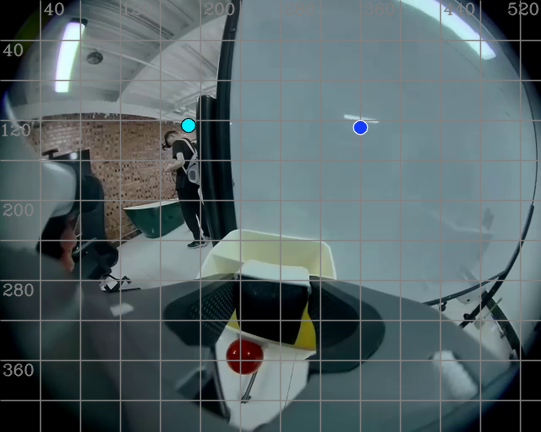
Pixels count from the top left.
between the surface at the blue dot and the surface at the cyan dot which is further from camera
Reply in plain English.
It's the surface at the cyan dot.
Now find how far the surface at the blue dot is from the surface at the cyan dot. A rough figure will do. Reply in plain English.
Estimated: 3.80 metres.
